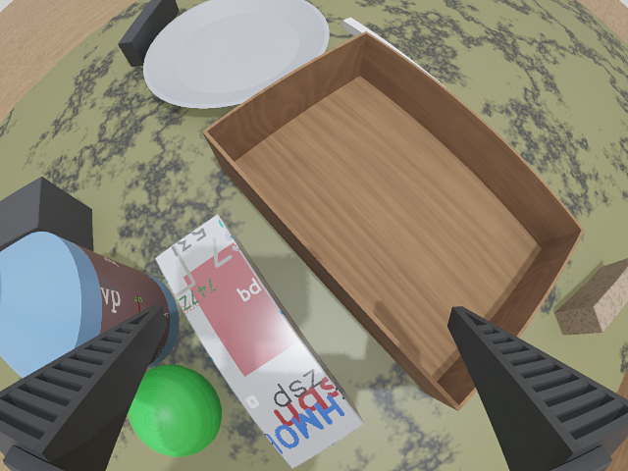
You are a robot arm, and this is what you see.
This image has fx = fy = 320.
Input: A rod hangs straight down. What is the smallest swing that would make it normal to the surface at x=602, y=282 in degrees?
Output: 90
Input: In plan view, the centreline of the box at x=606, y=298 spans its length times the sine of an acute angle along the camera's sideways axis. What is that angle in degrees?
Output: 66
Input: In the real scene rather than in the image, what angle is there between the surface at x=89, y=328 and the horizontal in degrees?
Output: 90
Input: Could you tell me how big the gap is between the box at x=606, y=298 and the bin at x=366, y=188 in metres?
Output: 0.04
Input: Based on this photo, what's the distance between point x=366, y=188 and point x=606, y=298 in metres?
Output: 0.20
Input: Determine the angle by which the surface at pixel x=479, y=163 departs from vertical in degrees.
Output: 0
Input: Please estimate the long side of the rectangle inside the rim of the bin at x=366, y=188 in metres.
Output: 0.21
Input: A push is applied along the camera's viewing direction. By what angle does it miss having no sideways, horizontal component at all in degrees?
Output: 17
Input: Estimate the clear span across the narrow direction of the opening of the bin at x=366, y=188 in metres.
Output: 0.14
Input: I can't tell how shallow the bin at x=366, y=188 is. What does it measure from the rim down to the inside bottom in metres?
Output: 0.05
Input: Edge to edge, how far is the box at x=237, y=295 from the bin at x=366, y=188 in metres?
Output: 0.02
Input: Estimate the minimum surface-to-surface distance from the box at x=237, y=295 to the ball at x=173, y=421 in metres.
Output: 0.02
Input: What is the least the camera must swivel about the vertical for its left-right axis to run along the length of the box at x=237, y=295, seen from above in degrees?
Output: 55
